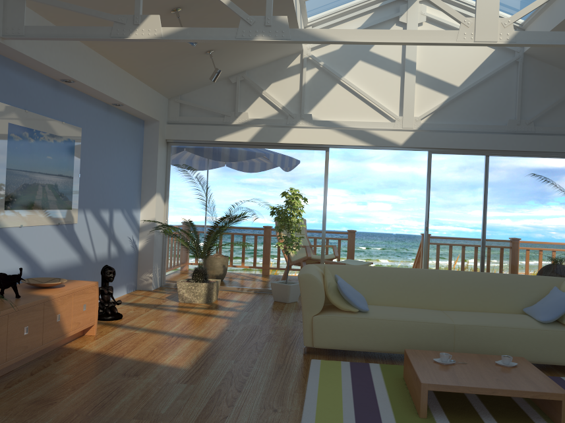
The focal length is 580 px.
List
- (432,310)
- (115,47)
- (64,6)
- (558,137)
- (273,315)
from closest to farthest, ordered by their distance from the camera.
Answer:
(64,6)
(432,310)
(115,47)
(273,315)
(558,137)

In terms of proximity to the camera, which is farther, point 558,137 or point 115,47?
point 558,137

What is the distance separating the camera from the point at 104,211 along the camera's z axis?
251 inches

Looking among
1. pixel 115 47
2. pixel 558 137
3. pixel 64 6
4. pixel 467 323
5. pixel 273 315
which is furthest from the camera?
pixel 558 137

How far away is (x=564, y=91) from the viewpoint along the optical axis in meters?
7.47

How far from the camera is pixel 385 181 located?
14.2m

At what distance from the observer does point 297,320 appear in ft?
19.8

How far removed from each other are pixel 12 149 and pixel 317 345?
2818 mm

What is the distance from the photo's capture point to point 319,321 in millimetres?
4591

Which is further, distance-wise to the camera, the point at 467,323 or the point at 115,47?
the point at 115,47

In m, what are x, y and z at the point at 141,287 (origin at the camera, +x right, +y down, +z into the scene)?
(-1.83, 0.99, 7.56)

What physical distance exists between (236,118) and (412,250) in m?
7.62

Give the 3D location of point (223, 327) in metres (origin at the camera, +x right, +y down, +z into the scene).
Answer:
(-0.56, 1.09, 5.54)

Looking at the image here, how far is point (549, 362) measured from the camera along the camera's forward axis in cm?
443

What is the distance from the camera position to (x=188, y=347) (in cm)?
470

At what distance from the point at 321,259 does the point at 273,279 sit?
69 cm

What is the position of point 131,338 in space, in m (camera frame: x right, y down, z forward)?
(-1.27, 1.07, 4.92)

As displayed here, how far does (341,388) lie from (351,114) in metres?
4.63

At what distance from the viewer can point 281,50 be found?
7.41 meters

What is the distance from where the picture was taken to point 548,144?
7.39 meters

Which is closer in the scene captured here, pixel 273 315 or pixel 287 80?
pixel 273 315

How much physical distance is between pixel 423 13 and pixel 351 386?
5413 mm

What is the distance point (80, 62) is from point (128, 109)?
153 cm
